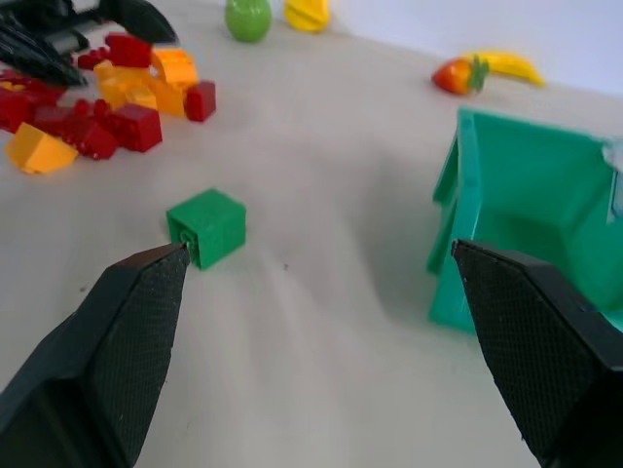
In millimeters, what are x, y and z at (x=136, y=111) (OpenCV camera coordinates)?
(-146, -104, 330)

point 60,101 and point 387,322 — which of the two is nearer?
point 387,322

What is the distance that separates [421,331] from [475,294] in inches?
5.26

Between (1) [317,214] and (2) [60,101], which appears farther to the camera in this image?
(2) [60,101]

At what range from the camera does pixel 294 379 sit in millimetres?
190

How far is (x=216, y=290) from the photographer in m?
0.229

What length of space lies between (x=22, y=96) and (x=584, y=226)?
0.468 metres

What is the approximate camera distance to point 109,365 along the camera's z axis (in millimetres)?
60

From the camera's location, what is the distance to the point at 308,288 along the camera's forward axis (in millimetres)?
236

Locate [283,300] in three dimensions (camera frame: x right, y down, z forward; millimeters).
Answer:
(-13, 40, 227)

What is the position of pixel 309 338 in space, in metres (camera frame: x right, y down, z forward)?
(0.001, 0.057, 0.209)

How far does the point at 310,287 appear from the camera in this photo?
0.237 m

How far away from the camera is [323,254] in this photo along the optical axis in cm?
26.0

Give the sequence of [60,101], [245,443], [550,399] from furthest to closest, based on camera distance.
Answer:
[60,101] > [245,443] > [550,399]

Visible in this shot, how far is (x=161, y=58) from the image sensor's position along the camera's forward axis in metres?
0.375

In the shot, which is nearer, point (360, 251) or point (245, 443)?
point (245, 443)

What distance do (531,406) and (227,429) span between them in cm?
13.6

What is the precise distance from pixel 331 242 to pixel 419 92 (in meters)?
0.338

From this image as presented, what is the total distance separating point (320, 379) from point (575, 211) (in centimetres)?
23.4

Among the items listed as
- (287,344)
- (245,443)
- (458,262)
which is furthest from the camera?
(287,344)

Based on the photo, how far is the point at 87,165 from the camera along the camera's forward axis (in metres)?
0.315

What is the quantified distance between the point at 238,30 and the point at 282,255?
49.3 centimetres

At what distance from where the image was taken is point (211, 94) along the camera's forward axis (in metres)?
0.398
